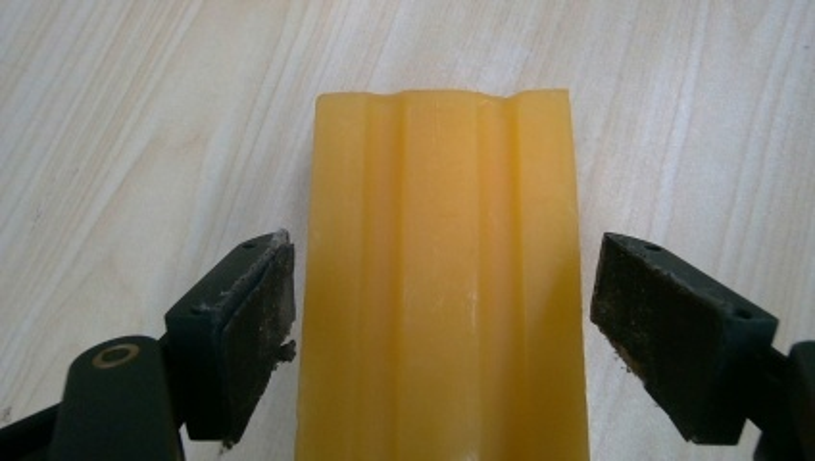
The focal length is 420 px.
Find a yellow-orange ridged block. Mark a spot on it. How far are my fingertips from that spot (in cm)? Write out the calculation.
Where the fingertips would meet: pixel (443, 258), depth ≈ 11.4 cm
Yellow-orange ridged block: pixel (443, 352), depth ≈ 10.2 cm
Ahead = object depth − fingertip depth = 10.2 − 11.4 = -1.2 cm
Right of the fingertips ≈ -0.1 cm
Down from the fingertips ≈ 2.2 cm
Distance = √(ahead² + right² + down²) = √((-1.2)² + (-0.1)² + 2.2²) = 2.5 cm
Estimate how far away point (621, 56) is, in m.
0.14
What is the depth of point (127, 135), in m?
0.15
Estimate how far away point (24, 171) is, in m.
0.15
